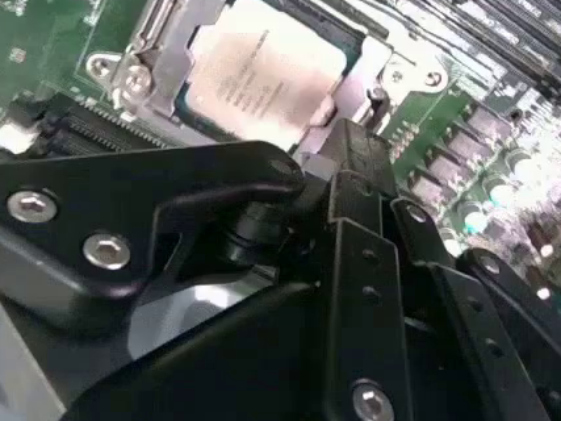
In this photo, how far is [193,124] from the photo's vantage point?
0.584 feet

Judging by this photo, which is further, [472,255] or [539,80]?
[539,80]

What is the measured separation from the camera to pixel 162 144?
7.54 inches

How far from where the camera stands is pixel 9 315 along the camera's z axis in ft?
0.239

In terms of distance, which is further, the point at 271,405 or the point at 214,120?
the point at 214,120

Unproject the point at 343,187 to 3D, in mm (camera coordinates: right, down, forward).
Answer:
(15, -5, 119)

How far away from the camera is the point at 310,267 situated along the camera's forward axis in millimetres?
101

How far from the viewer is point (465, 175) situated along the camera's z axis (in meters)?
0.187

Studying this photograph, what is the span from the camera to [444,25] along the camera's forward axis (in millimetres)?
156

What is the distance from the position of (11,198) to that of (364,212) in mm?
69

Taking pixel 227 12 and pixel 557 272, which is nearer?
pixel 227 12

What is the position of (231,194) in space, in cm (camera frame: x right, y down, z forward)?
(-0.9, -0.3, 10.2)

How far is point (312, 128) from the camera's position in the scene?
6.86 inches

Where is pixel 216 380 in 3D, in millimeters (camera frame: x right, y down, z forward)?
(-8, 22, 69)

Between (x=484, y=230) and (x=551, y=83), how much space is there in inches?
2.56

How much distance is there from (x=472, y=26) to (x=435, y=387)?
0.386 ft

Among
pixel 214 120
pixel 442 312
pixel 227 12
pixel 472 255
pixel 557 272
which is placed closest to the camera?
pixel 442 312

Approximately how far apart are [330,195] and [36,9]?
0.119 metres

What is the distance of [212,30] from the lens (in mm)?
158

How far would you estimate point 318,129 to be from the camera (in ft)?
0.573

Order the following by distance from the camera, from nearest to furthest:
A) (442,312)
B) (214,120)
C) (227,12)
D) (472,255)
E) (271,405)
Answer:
(271,405), (442,312), (472,255), (227,12), (214,120)

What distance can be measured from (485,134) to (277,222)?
0.095 metres

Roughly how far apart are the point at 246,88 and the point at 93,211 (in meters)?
0.097
